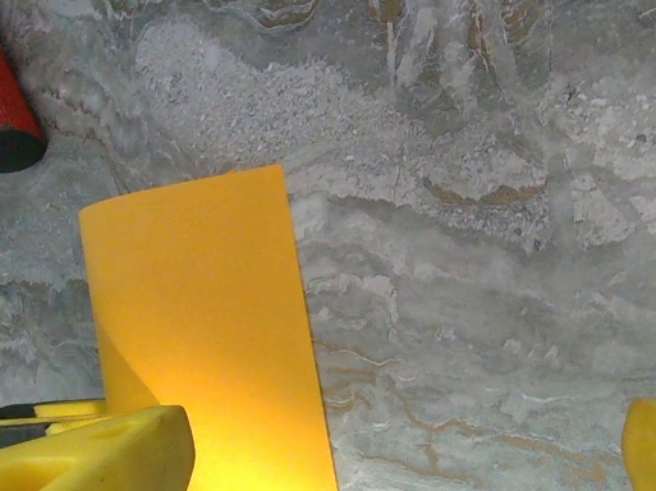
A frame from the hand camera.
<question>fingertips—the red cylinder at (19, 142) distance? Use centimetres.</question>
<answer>32.6</answer>
